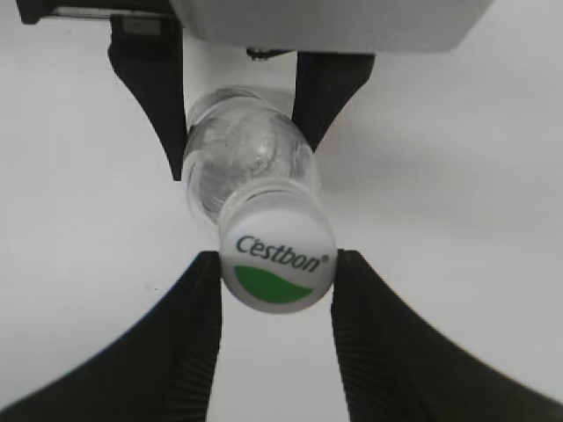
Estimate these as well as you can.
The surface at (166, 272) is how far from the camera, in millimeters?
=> It's 298mm away.
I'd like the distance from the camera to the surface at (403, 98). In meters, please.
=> It's roughly 0.29m from the lens.
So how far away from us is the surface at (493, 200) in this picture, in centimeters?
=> Looks like 33cm.
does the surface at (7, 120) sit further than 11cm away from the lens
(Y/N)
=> Y
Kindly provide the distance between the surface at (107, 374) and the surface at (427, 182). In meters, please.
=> I'd say 0.28m.
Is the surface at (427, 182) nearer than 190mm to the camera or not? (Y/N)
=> N
